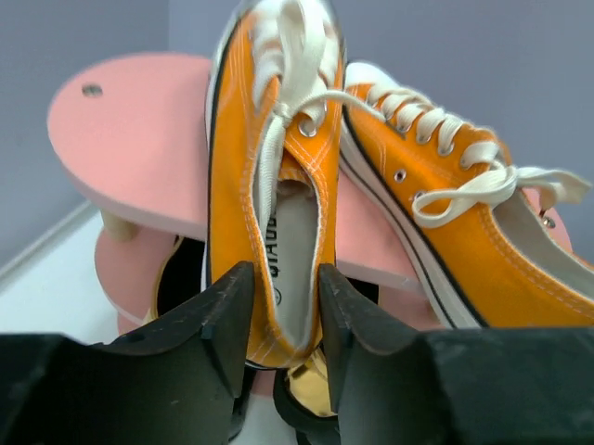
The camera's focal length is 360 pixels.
Input: left or right of the jaws: the orange sneaker seen at column 442, row 176
Output: right
Input: Forward distance along the tool axis, fingertips to the orange sneaker seen at column 442, row 176 in m? Number only.
Output: 0.065
